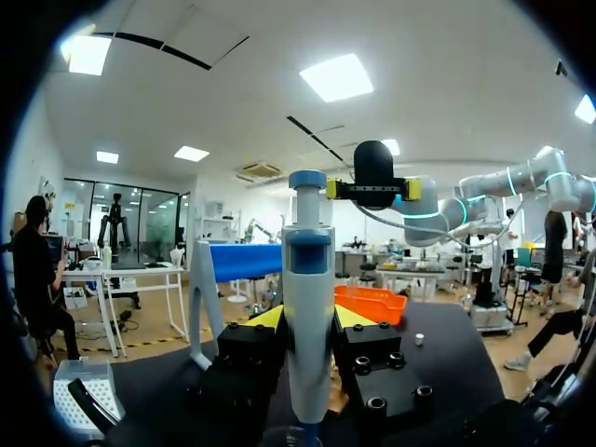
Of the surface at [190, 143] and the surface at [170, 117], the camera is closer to the surface at [170, 117].
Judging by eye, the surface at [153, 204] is 4.3 m from the camera.
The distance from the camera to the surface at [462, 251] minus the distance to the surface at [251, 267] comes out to 3.5 m.
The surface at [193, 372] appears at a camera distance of 0.3 m.
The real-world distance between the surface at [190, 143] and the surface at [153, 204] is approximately 2.9 m.
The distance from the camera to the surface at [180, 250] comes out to 1.5 m.
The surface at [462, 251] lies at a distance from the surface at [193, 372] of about 5.5 m.
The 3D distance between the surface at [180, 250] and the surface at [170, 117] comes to 2.0 m.
